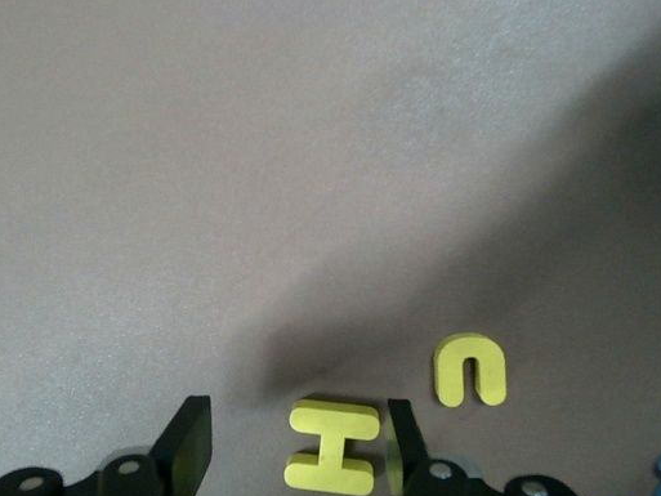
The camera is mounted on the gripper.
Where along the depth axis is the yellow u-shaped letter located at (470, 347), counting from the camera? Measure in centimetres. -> approx. 17.3 cm
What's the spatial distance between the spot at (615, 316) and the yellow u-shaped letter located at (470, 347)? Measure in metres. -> approx. 0.054 m
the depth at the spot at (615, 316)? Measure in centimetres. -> approx. 17.7 cm
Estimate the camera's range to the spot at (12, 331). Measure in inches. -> approx. 7.3 in
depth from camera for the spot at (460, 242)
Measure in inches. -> approx. 7.0 in
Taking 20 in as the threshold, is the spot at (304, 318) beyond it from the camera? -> no
